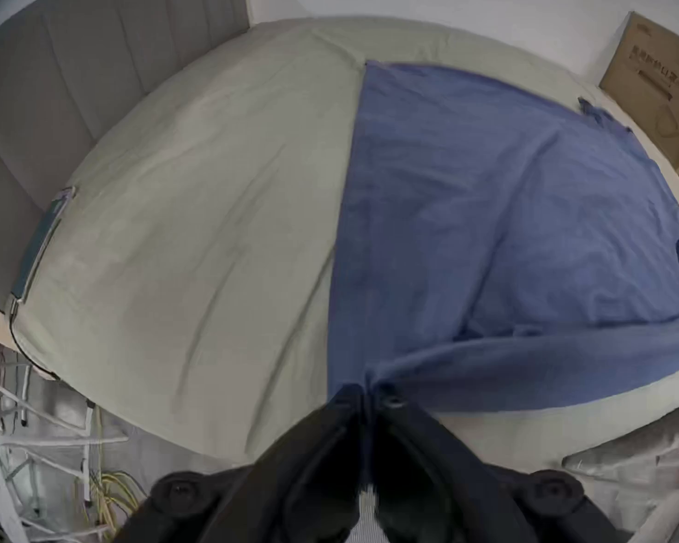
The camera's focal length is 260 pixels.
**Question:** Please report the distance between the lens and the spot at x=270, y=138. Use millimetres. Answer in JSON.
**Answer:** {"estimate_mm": 224}

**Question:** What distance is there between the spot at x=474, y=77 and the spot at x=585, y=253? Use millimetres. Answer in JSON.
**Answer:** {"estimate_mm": 350}

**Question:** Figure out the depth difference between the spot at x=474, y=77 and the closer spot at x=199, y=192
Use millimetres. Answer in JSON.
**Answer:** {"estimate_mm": 120}

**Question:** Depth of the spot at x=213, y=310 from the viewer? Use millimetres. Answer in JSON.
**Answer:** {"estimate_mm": 146}

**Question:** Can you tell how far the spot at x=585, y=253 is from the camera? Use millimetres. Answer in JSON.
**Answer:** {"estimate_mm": 147}

